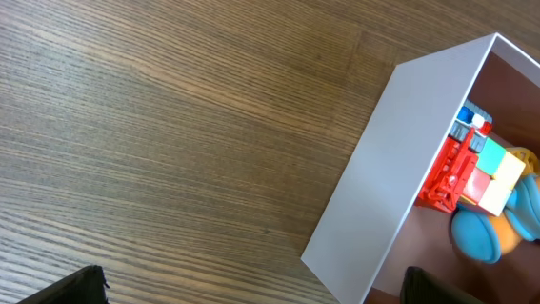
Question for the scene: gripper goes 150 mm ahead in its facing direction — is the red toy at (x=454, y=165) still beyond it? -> No
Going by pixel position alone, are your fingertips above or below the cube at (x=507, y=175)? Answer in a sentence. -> In the camera image, the fingertips are below the cube at (x=507, y=175).
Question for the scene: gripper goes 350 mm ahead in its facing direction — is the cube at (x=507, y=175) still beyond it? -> No
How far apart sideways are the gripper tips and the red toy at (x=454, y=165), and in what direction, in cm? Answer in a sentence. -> I need to move sideways to line up with the red toy at (x=454, y=165), and the move is 13.6 cm right.
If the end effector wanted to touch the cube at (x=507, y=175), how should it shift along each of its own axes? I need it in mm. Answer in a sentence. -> Measured from the fingertips in gripper coordinates, the cube at (x=507, y=175) lies 200 mm right, 37 mm down and 147 mm forward.
